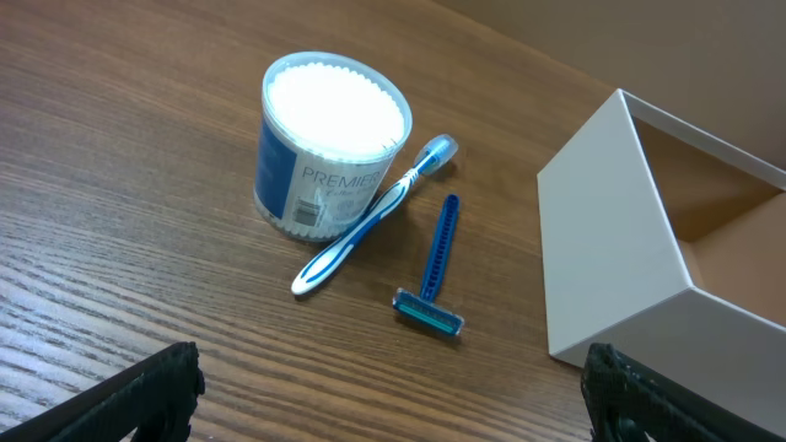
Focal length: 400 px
Distance from the claw tips to the box at pixel (692, 290) is estimated at 6.6 inches.
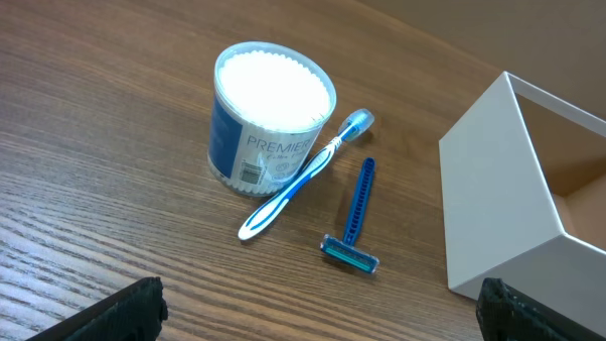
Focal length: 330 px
Distance from the claw tips to the box at pixel (551, 239) is estimated at 6.6 inches.
